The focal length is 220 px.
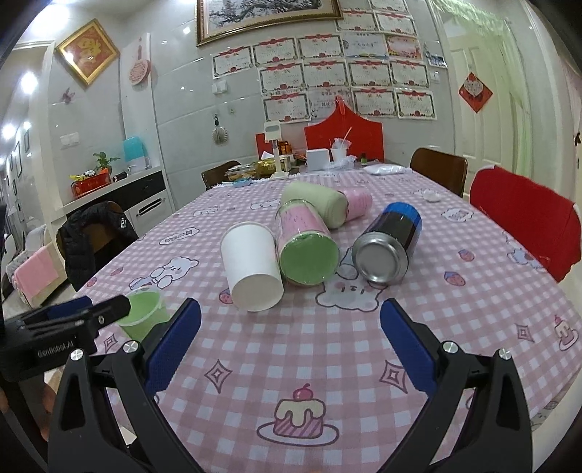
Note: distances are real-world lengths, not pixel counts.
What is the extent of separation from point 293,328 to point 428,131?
1.454m

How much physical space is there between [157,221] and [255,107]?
997 mm

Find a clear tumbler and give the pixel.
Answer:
(305, 247)

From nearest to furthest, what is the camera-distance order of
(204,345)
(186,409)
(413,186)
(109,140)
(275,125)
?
(186,409) → (204,345) → (413,186) → (275,125) → (109,140)

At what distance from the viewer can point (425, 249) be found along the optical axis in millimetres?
280

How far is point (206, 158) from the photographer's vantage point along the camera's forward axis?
1.363 meters

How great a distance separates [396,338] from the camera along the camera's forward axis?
0.281 feet

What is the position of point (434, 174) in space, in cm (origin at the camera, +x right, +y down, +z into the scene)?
(58.5, -25.4, 74.4)

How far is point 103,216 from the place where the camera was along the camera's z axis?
0.802 m

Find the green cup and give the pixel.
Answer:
(144, 316)

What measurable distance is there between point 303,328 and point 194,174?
1496 millimetres

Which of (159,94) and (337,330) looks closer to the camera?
(337,330)

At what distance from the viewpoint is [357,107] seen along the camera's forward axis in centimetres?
111.4

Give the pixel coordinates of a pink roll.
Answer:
(358, 203)

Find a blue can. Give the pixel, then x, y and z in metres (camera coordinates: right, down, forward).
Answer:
[391,243], at (0.098, 0.006, 0.202)

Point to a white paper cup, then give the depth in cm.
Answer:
(252, 267), 20.7 cm

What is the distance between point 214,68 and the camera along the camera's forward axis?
1.079 metres

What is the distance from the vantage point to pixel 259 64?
3.453ft

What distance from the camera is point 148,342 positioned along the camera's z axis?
6.8 centimetres

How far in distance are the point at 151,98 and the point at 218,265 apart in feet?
5.268

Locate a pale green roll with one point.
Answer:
(314, 203)

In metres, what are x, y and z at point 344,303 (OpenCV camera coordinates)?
(0.056, 0.067, 0.218)

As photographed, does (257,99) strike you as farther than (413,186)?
Yes
